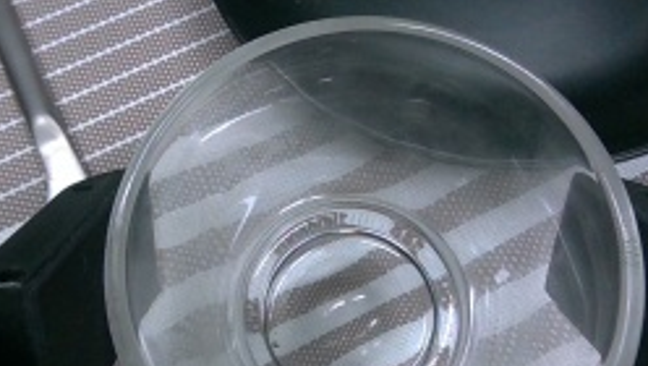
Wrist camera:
[request] What's the distance from my viewpoint to the metal utensil handle @ [14, 43]?
[reply] 204 mm
[request] is the spot at pixel [322, 304] nearer to camera compared to the spot at pixel [37, 118]
Yes or no?
[reply] yes
[request] Depth of the spot at pixel [48, 179] from the viewer?
[reply] 189 mm
[request] Which one is more distant from the lens: the spot at pixel [340, 335] or the spot at pixel [6, 155]?
[reply] the spot at pixel [6, 155]
[request] Q: distance between the spot at pixel [48, 179] and the metal utensil handle @ [14, 43]?
[reply] 56 mm
[request] How much distance separates the camera from the spot at pixel [160, 22]?
[reply] 215 mm
[request] What is the distance between the camera and the spot at pixel [9, 199]?
[reply] 191 mm
